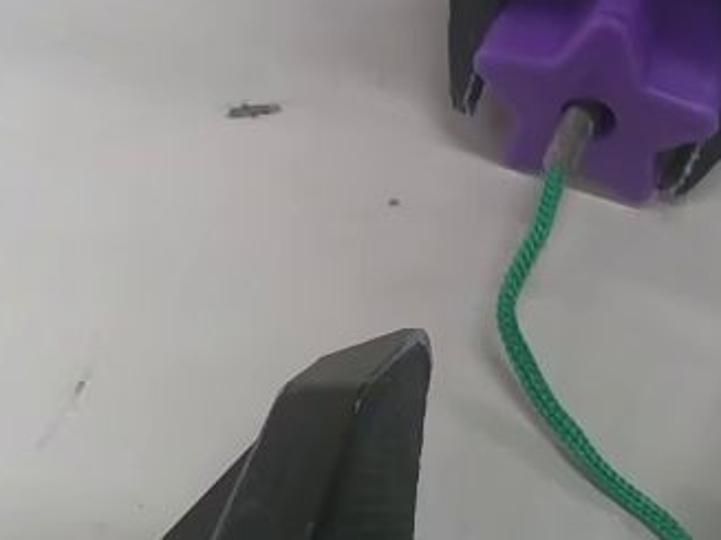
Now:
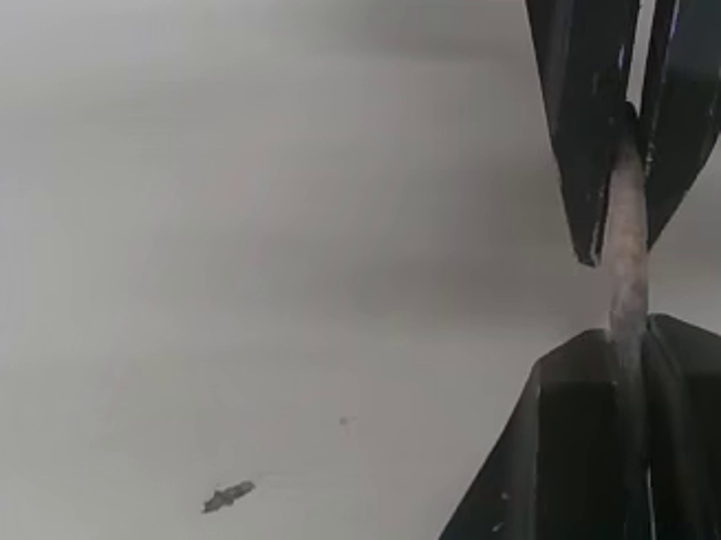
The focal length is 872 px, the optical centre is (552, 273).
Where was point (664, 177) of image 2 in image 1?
moved
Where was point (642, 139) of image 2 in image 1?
moved
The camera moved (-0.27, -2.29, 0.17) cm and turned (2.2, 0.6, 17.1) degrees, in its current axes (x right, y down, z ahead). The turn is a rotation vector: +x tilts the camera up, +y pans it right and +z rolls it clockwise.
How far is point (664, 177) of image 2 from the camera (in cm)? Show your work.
Same point in image 1: it moved, so can't triangulate
Depth by eye ≈ 11.1 cm
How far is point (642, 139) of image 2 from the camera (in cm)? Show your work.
Same point in image 1: it moved, so can't triangulate
Depth by eye ≈ 11.2 cm
